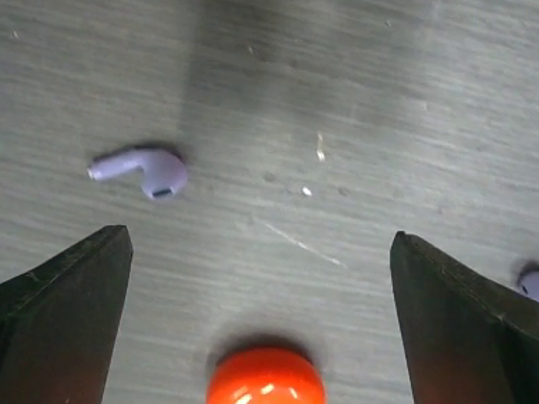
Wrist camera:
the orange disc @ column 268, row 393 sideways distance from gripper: right 3 mm
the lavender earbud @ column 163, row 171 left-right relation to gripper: left
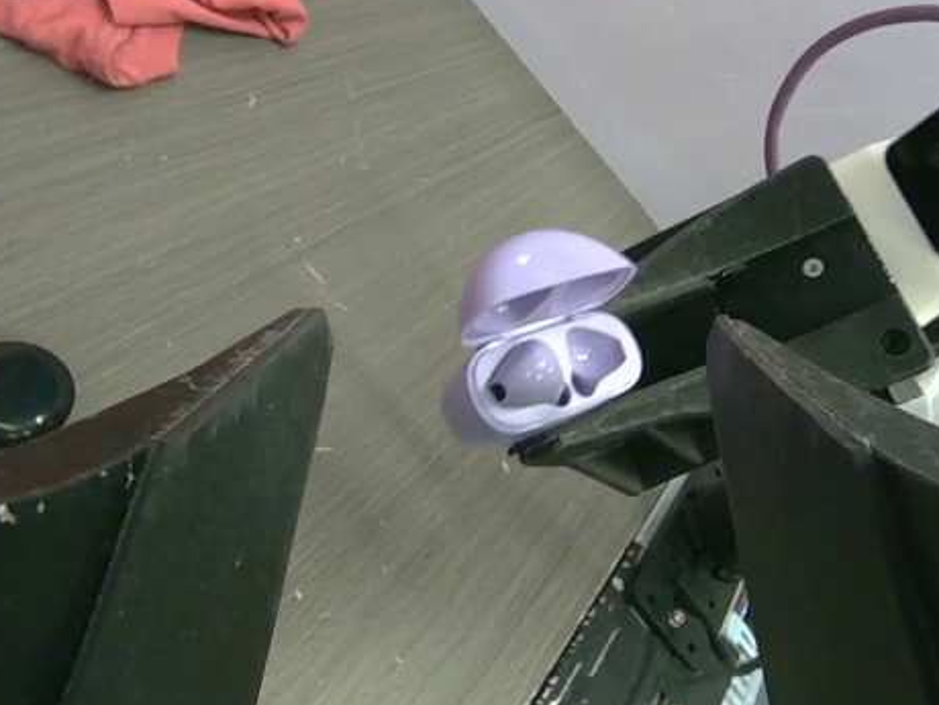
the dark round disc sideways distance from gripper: left 216 mm
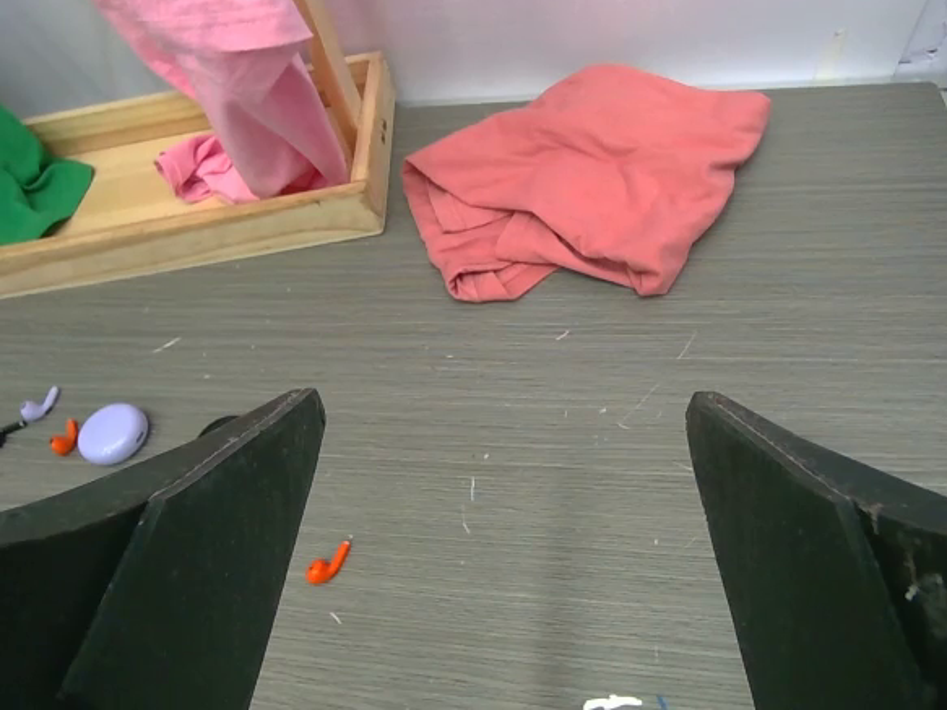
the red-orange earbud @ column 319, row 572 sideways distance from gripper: left 118 mm
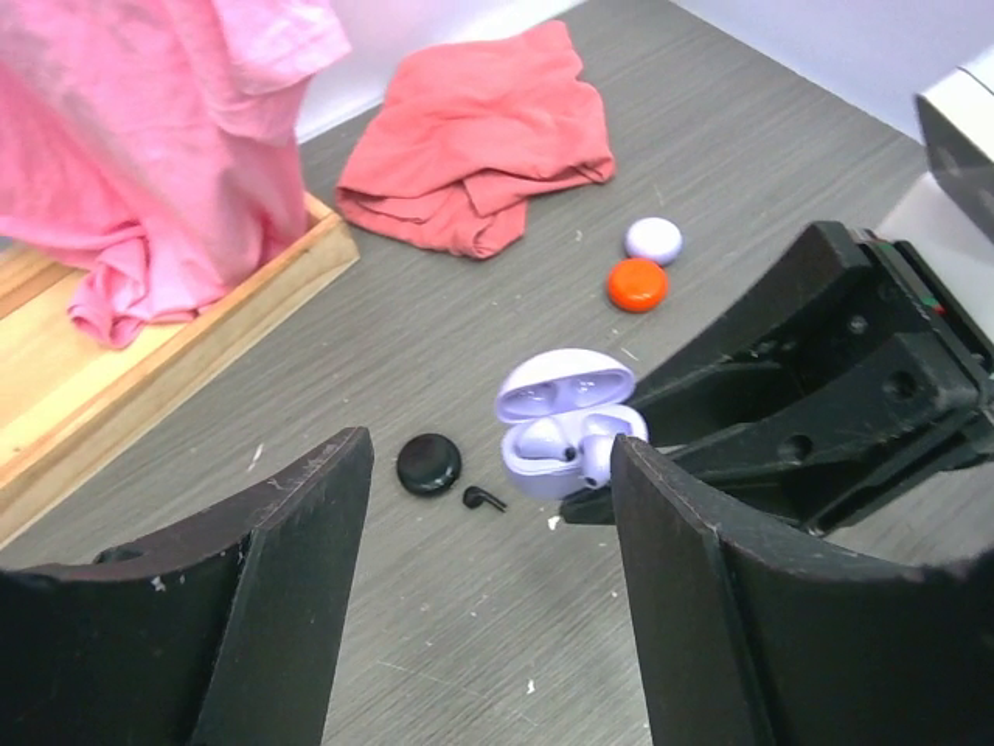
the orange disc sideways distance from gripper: right 118 mm
